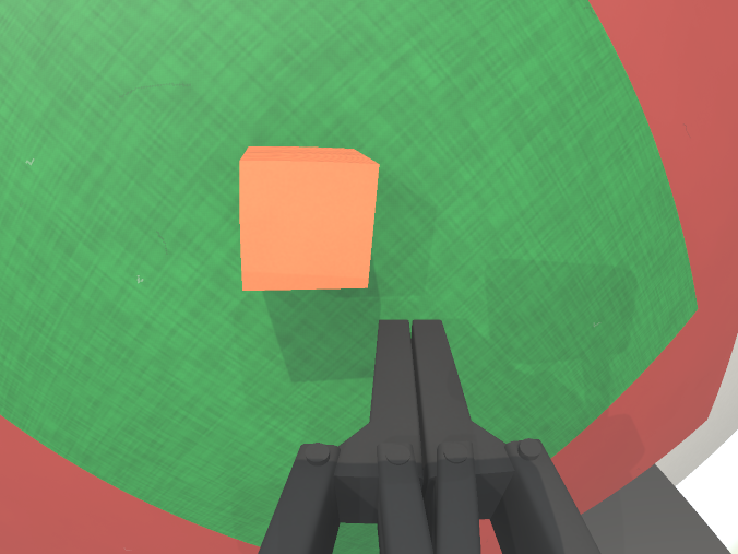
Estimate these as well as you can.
(1) Which of these two is further from the camera: the surface at column 667, row 32, the cube at column 306, row 217?
Solution: The surface at column 667, row 32.
(2) Has the surface at column 653, row 192 got more than 25 cm of space between it and the camera? True or false?
Solution: False.
(3) ok so the surface at column 717, row 90 and the surface at column 673, row 334, which one is further away from the camera in this shot
Solution: The surface at column 673, row 334.
(4) nearer the camera? the surface at column 414, row 98 or the surface at column 662, row 126
Solution: The surface at column 414, row 98.
(5) Tell me the distance from the viewpoint to the surface at column 686, row 217. Measure in centimeters.
Solution: Approximately 15.6 cm.
(6) Estimate the real-world distance between the cube at column 306, row 217 and the surface at column 717, row 90. Measure in centimeters.
Solution: Approximately 20.9 cm.
(7) What distance is there between the surface at column 662, row 126 and the surface at column 686, row 217? Measure in centimeters.
Solution: Approximately 5.5 cm.
